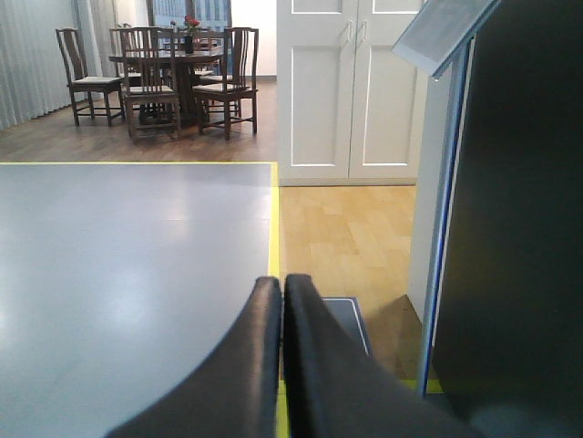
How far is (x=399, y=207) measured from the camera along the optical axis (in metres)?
2.61

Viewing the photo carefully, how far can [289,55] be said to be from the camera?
282.7cm

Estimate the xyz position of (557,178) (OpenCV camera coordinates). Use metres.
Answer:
(0.466, -0.036, 0.753)

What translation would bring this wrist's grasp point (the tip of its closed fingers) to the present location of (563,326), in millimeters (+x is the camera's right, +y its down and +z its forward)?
(472, 180, 625)

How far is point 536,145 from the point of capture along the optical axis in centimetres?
81.2

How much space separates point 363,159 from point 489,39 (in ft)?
6.57

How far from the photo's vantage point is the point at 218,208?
2.60 metres

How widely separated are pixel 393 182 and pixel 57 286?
2.10m

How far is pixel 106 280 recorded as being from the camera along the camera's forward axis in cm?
192.2

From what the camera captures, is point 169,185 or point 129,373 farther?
point 169,185

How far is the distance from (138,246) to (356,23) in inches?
73.52

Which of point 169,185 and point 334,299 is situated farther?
point 169,185

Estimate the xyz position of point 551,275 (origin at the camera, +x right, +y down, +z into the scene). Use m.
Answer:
(0.469, 0.130, 0.774)

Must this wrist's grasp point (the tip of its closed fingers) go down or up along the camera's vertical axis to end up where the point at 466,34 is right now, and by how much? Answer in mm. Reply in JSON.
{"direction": "up", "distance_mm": 260}

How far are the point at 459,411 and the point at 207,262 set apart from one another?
47.23 inches

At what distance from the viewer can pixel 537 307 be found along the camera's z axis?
81.7 cm

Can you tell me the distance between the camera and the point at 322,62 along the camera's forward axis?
283.9 centimetres

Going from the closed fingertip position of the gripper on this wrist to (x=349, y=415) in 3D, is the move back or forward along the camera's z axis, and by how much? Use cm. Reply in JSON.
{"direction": "back", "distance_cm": 6.1}

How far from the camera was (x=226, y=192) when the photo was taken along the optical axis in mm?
2830

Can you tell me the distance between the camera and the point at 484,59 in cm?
101.2

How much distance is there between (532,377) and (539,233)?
27.4 centimetres

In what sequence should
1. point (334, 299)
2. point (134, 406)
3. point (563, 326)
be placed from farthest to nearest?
point (334, 299)
point (134, 406)
point (563, 326)

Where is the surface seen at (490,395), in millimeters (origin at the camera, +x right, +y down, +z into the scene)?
(475, 441, 1012)

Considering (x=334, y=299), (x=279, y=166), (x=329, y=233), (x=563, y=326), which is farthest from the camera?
(x=279, y=166)

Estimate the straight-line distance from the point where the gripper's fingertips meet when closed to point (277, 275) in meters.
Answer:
1.82

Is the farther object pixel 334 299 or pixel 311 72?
pixel 311 72

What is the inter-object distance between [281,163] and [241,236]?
899 mm
